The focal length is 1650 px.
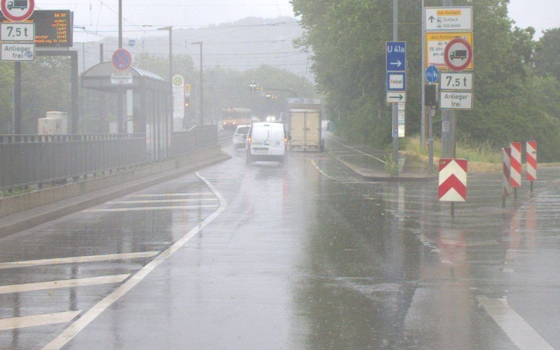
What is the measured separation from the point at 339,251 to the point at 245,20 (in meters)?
4.41

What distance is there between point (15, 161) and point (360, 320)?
7.15 metres

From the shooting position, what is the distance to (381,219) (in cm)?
2942

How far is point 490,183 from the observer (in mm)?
29290

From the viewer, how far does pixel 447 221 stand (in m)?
29.3

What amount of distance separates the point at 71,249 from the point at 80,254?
0.18 m

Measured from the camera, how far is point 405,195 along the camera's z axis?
96.2 feet

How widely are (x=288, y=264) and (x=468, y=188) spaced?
349cm

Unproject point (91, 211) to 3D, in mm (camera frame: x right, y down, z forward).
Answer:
(-3272, 642, 28734)

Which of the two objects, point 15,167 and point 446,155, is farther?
point 446,155

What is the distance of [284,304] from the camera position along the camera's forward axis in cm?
2943

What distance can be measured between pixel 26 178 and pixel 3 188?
6.51ft

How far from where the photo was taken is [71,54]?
28560 mm

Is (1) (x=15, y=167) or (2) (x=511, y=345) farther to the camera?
(2) (x=511, y=345)

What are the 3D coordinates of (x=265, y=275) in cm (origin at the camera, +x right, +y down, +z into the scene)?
(-25, 177, 2927)

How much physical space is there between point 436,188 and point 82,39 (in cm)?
678

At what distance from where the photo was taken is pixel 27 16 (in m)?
28.5

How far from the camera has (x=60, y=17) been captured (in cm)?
2849

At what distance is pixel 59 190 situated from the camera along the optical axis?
2874 cm

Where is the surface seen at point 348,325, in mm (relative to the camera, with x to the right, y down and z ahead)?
(1217, 2670, 29307)

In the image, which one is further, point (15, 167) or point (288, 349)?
point (288, 349)
